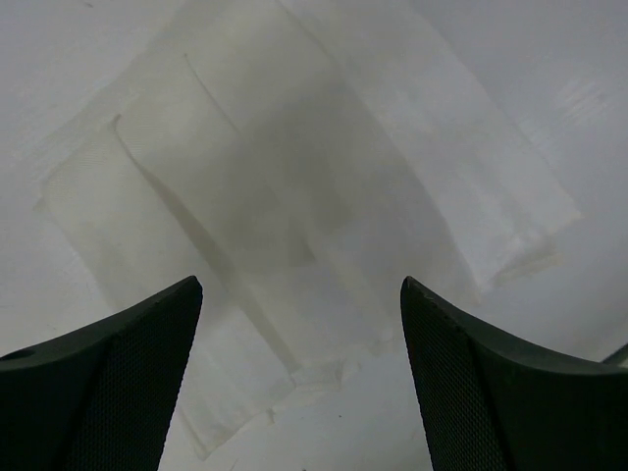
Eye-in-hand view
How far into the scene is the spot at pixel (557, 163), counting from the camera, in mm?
Estimated at 258 millimetres.

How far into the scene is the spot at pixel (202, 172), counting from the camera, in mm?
Estimated at 224 millimetres.

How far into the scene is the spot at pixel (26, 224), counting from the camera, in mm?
Estimated at 218 millimetres.

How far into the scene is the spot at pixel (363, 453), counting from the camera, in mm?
Estimated at 302 millimetres.

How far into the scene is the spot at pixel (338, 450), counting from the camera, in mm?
Estimated at 298 millimetres.

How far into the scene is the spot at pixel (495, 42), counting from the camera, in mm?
Estimated at 229 millimetres.

